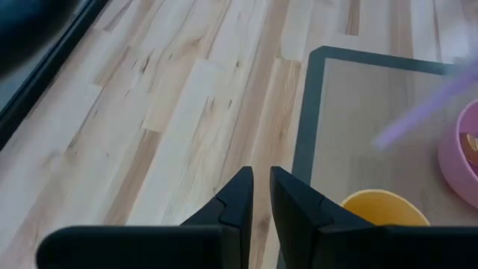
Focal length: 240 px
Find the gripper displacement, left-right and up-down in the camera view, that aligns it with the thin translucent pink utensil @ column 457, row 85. right: 12.9 in and up: 0.1 in
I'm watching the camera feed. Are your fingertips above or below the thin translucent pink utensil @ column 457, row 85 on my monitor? below
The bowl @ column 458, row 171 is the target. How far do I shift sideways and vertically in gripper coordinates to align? right: 8.9 in and down: 2.7 in
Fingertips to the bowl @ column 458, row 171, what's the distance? 10.7 in
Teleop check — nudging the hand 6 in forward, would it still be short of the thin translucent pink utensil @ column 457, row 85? yes
